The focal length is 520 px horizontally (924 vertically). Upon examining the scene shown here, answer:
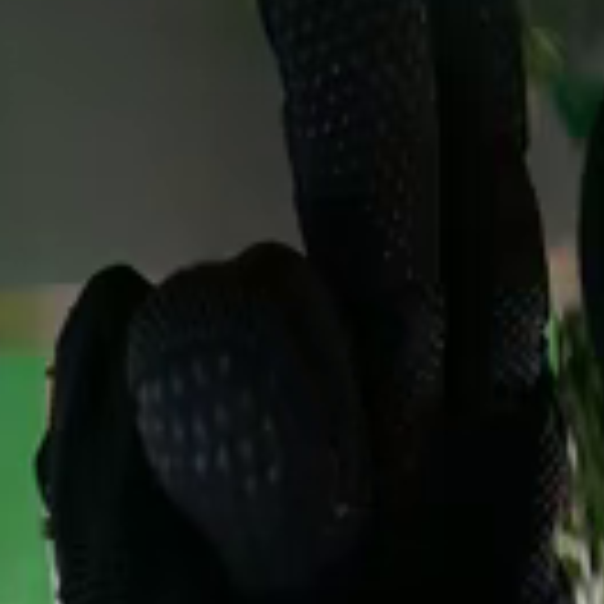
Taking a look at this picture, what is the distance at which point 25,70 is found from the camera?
6.57 inches

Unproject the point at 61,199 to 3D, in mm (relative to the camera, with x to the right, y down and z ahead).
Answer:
(-100, -24, 228)

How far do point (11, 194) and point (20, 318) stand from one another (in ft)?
0.45

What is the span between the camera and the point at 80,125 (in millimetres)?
190

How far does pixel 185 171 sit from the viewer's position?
0.21 m

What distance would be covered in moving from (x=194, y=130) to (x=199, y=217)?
5.6cm

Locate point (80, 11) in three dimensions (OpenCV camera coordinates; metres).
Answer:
(-0.059, -0.044, 0.149)

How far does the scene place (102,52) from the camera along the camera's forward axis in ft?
0.53

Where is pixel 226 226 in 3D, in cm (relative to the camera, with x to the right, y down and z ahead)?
(-3.5, -2.0, 25.4)

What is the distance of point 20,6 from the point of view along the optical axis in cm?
14.6

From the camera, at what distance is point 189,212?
0.24 m

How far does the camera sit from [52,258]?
276 millimetres

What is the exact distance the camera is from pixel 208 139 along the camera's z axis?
7.68 inches

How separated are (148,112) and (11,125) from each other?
0.05 m

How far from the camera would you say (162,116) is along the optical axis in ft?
0.61
